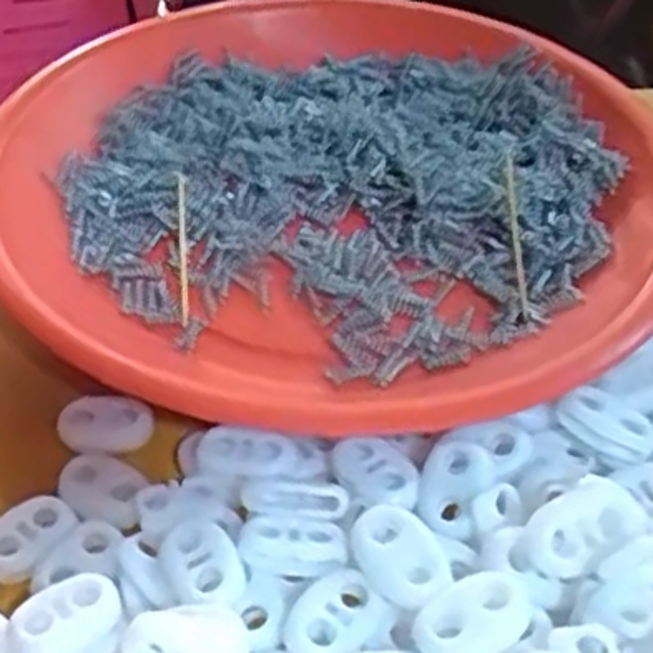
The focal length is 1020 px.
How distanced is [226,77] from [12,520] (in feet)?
0.58

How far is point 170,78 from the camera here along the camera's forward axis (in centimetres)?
33.5

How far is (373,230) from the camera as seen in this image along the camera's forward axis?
29.5 cm

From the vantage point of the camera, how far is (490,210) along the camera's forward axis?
292 mm

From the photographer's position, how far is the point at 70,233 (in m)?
0.28

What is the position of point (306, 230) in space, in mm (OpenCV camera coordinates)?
(-6, -27, 291)

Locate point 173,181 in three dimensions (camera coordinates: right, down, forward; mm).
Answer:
(-46, -43, 302)

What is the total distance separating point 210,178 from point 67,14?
73.0 centimetres

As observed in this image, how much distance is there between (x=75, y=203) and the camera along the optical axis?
0.29 metres

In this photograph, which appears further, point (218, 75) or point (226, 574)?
point (218, 75)

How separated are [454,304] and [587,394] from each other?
0.05 m

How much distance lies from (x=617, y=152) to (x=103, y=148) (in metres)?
0.15

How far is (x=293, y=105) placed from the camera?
0.33 metres

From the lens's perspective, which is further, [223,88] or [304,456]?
[223,88]

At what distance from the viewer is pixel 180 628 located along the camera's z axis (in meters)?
0.19

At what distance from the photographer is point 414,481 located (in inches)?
8.64

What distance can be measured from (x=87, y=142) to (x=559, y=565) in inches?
7.63

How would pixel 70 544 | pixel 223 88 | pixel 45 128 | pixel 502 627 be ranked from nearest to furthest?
pixel 502 627 → pixel 70 544 → pixel 45 128 → pixel 223 88

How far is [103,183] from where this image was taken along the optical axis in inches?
11.76

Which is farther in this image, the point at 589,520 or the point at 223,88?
the point at 223,88

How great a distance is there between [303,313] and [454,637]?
4.28 inches

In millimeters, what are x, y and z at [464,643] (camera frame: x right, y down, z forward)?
(25, 57, 184)

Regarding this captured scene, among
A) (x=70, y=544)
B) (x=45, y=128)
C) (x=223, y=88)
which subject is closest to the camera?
(x=70, y=544)
